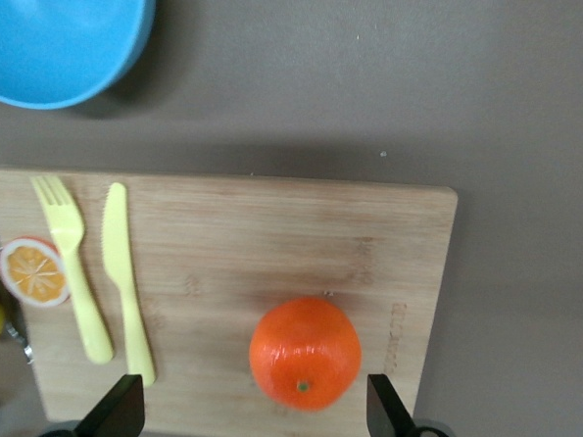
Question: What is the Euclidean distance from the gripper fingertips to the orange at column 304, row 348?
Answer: 7.4cm

